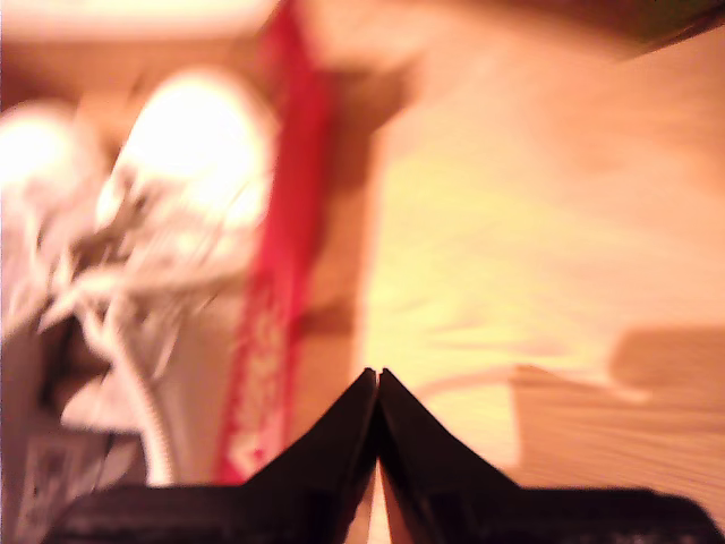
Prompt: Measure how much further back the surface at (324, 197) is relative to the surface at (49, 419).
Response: Around 9.1 centimeters

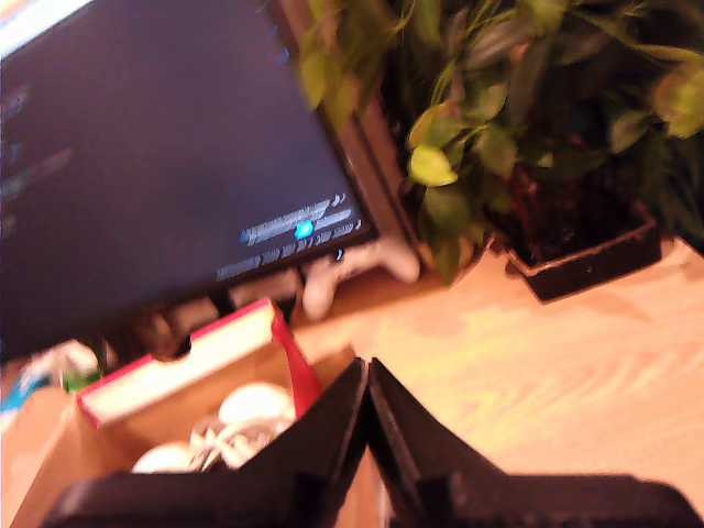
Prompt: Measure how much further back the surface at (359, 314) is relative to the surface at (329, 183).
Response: Around 13.0 centimeters

